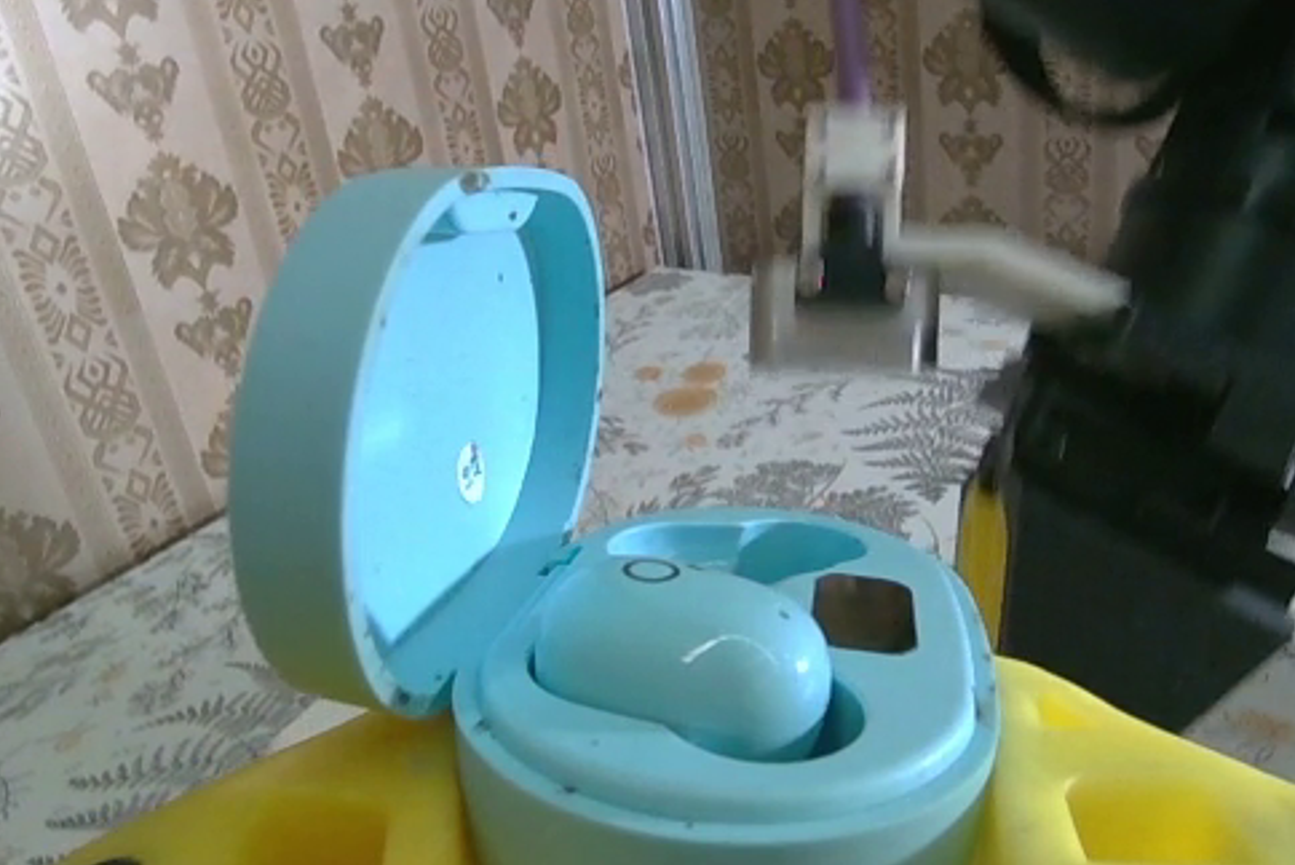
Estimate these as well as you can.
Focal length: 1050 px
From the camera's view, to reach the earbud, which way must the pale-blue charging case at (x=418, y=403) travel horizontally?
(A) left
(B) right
B
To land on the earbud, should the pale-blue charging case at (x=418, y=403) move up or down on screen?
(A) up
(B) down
B
